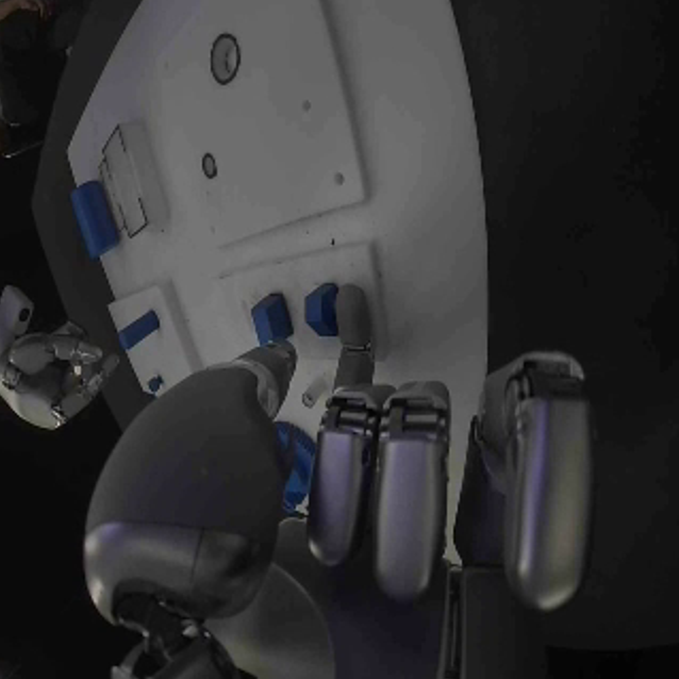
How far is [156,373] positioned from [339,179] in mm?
264

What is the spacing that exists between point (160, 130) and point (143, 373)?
0.753 feet

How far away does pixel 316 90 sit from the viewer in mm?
109

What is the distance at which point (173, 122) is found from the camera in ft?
0.477

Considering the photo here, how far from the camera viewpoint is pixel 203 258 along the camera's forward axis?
19.1cm

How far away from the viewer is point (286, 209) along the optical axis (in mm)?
139

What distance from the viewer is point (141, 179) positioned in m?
0.166

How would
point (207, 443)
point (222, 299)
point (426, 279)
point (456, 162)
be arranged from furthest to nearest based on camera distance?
point (222, 299), point (426, 279), point (456, 162), point (207, 443)

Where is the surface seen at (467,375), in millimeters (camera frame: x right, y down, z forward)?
(66, 14, 143)

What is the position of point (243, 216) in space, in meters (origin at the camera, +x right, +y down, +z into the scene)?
(-0.052, -0.056, 0.151)

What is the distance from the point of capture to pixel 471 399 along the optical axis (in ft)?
0.481

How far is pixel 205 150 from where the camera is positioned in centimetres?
14.4

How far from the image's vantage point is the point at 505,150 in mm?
100

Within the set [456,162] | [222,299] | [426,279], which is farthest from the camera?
[222,299]

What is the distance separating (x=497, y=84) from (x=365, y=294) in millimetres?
96

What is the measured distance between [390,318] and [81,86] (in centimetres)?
35.5

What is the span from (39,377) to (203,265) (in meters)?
0.254

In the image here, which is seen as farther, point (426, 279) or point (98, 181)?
point (98, 181)

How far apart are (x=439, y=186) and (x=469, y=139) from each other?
0.020 metres

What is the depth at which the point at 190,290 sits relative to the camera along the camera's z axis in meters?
0.212

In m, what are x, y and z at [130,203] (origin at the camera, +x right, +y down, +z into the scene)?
(-0.155, -0.086, 0.175)

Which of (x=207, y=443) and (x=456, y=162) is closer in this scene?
(x=207, y=443)

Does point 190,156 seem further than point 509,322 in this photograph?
Yes
